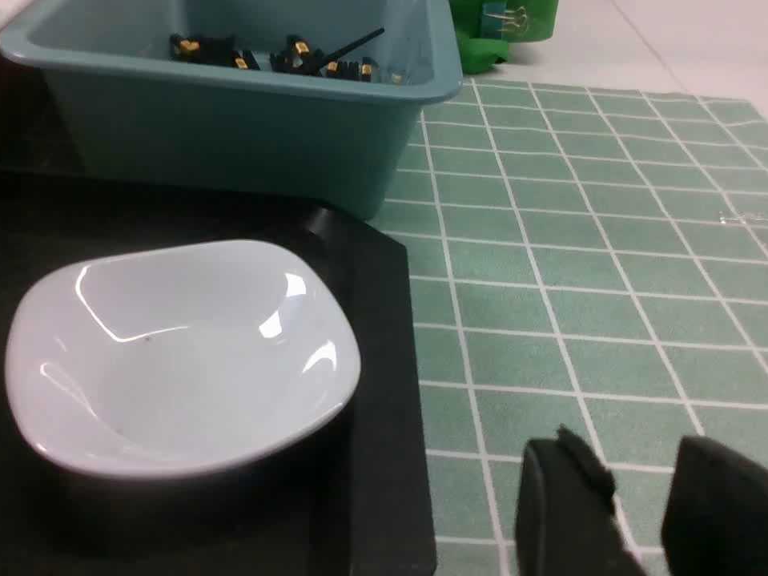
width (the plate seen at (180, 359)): 13.0 centimeters.
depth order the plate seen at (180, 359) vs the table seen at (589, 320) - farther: The table.
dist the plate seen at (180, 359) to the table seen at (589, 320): 20.5 centimeters.
